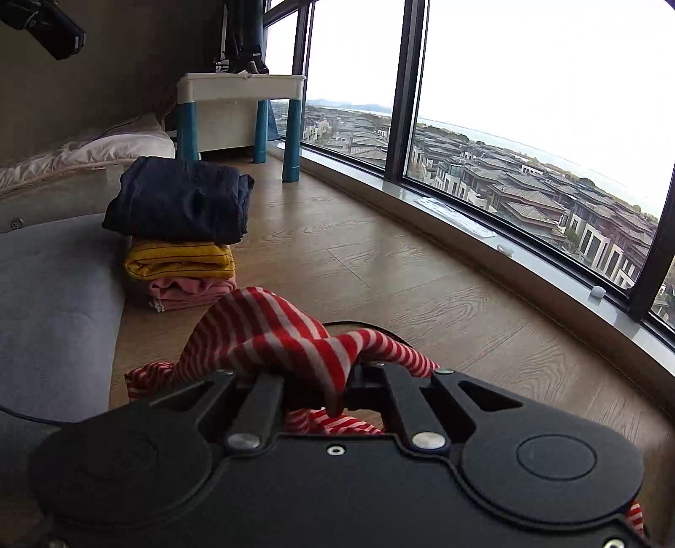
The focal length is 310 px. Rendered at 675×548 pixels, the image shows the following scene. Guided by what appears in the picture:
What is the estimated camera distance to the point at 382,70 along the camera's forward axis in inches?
39.93

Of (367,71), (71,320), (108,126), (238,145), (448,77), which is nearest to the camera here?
(71,320)

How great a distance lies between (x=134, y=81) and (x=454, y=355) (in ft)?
8.573

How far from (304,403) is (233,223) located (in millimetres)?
354

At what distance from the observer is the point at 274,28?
158.5cm

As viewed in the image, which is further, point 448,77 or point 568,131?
point 448,77

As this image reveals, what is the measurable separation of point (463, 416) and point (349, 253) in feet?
1.973

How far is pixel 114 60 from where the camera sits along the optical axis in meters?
1.482

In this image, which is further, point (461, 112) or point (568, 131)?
point (461, 112)

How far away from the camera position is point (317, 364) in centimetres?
9.3

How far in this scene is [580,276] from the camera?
0.566 m

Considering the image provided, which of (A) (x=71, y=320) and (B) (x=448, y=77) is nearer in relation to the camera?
(A) (x=71, y=320)

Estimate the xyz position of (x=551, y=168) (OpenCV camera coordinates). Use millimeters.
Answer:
(555, -271, 634)

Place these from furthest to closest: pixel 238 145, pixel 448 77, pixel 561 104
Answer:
1. pixel 238 145
2. pixel 448 77
3. pixel 561 104

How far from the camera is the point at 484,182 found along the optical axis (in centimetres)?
82.6

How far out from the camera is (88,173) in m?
0.586

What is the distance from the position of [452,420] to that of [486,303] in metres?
0.530

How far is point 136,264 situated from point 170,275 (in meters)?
0.053

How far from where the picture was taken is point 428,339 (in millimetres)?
444

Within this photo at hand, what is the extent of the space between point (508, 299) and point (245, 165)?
1206 mm

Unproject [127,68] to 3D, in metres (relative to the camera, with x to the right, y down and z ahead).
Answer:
(-1.553, -1.537, 1.577)

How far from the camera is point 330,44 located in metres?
1.222

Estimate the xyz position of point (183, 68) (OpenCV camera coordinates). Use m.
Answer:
(-1.158, -1.576, 1.810)
